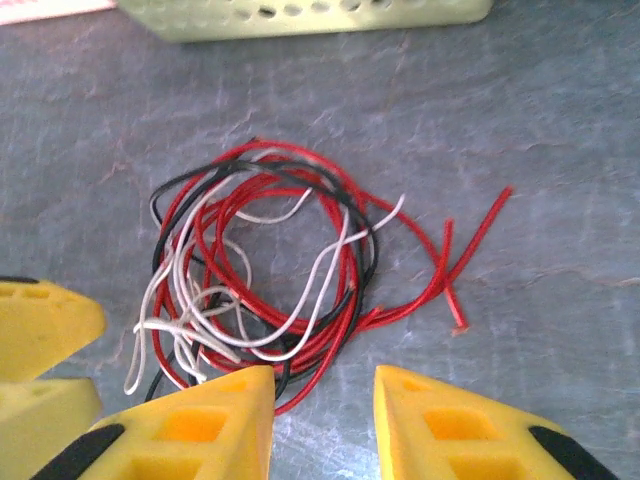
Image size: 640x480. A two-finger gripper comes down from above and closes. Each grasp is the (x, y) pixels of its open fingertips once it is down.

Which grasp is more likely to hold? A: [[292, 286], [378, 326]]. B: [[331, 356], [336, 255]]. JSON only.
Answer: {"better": "A", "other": "slips"}

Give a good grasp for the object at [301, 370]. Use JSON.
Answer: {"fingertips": [[284, 261], [330, 394]]}

